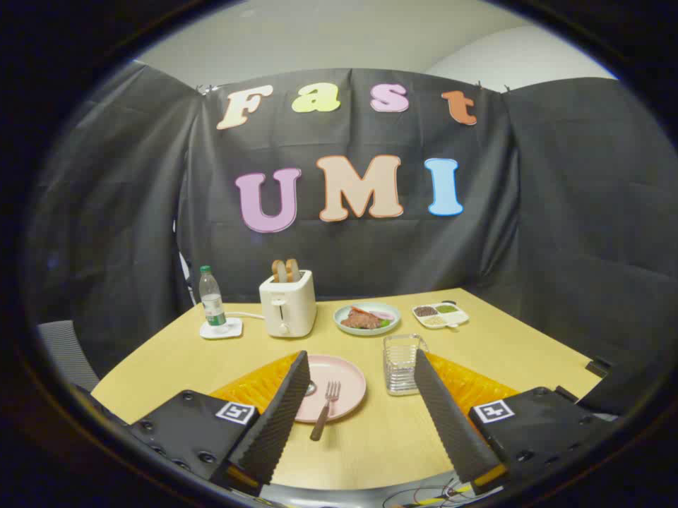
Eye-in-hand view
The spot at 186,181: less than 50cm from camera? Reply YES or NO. NO
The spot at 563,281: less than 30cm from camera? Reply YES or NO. NO
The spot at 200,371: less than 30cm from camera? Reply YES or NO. NO
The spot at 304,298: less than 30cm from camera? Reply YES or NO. NO
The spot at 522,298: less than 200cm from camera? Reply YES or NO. YES
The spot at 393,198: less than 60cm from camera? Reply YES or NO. NO
